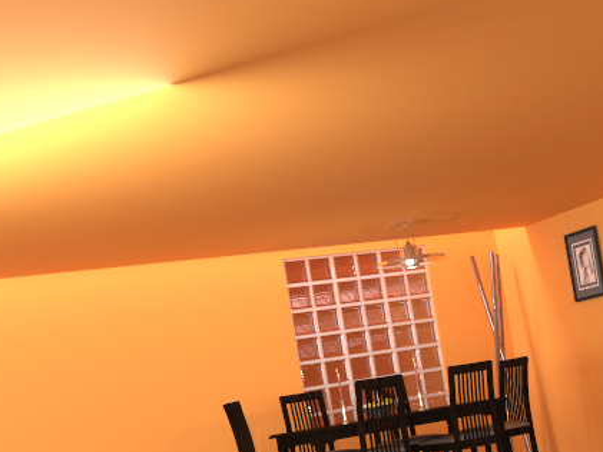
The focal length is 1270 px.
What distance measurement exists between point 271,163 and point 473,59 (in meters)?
1.42

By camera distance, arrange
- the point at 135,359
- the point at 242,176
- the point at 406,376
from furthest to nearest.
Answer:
1. the point at 406,376
2. the point at 135,359
3. the point at 242,176

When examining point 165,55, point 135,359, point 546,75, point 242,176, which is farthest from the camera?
point 135,359

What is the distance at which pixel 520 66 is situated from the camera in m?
4.31

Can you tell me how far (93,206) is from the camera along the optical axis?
571cm

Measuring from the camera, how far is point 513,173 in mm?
6498

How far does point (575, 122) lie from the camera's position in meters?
5.40

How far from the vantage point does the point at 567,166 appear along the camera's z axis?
6529 millimetres

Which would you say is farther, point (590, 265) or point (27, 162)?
point (590, 265)

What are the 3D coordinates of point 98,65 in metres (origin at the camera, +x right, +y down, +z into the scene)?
(-0.55, -0.44, 3.63)

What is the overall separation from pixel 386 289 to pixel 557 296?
1196 millimetres

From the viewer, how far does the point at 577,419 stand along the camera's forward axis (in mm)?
8415

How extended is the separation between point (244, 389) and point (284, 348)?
1.31 feet

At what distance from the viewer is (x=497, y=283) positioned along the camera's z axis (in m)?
8.91

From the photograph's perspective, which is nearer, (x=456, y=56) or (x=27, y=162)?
(x=456, y=56)

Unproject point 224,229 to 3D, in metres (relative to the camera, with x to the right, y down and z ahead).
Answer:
(-0.41, 0.02, 6.91)

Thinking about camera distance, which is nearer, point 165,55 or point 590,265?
point 165,55

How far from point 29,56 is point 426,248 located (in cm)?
578

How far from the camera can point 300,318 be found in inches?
338

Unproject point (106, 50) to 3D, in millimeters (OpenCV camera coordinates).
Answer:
(-514, -464, 3516)

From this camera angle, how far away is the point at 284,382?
27.6 feet

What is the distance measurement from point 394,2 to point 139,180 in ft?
6.93

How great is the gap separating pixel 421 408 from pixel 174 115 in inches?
147
